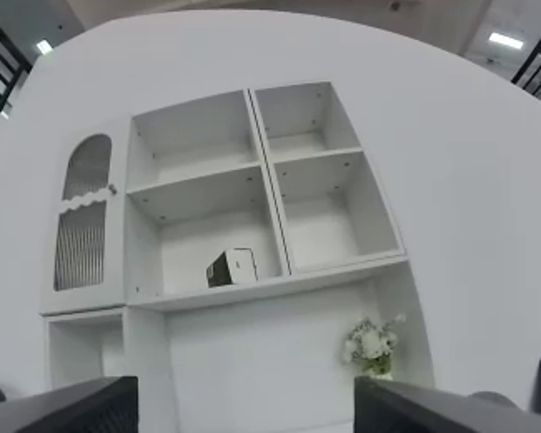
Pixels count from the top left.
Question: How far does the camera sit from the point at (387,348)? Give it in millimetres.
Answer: 566 millimetres.

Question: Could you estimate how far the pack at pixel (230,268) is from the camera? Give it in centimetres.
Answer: 56.1 centimetres.

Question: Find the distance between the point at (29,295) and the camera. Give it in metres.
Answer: 0.733 metres.

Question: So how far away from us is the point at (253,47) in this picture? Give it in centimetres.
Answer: 131.9 centimetres.

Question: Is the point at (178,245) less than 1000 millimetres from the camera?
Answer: Yep.

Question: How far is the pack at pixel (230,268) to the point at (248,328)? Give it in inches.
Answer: 11.2 inches.

